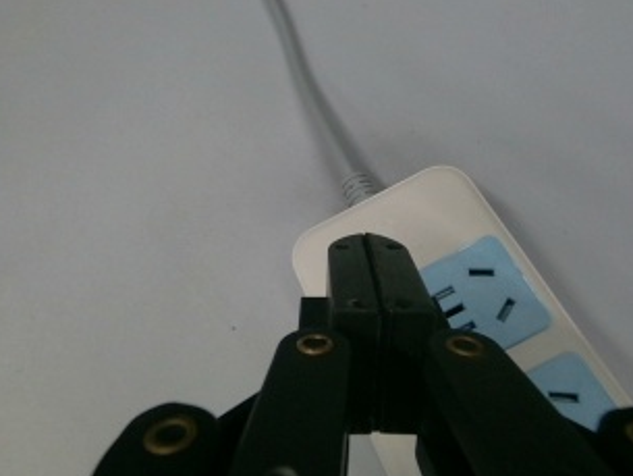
Estimate the camera's range to the surface at (179, 269). 8.0 inches.
I want to know how far the surface at (600, 59) is from the camera. 7.6 inches.
For the log: distance between the surface at (470, 414) and the surface at (465, 11)? 8.6 inches.
